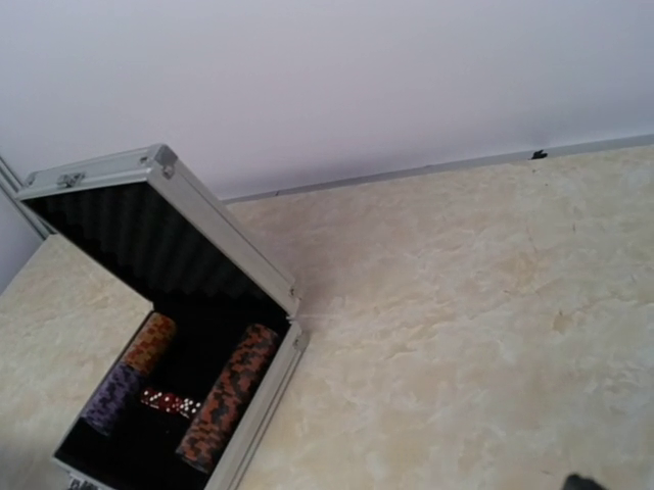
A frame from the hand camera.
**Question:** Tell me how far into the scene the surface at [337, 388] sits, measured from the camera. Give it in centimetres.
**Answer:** ~45 centimetres.

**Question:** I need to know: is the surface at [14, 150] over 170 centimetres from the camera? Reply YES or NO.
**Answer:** NO.

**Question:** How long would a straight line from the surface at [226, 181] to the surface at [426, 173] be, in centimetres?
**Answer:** ~31 centimetres.

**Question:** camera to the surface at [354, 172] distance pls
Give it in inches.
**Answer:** ~28 inches.

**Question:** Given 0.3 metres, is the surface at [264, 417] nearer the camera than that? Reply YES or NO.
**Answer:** NO.

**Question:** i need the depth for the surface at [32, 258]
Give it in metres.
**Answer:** ~0.94 metres.

